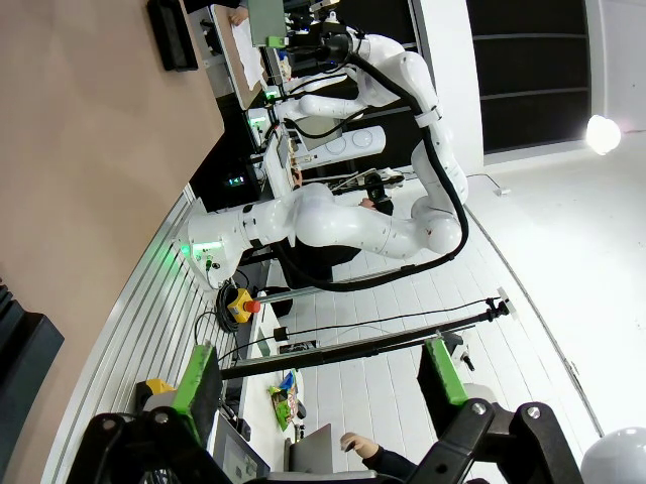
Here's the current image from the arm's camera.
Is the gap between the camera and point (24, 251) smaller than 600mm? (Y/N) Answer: Y
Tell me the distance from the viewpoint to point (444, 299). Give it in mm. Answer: Around 3041mm
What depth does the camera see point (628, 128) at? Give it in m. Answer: Around 3.688m
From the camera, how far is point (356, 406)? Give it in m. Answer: Around 2.337m
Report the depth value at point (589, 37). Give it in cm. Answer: Around 371.1cm
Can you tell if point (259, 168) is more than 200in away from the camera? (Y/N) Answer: N
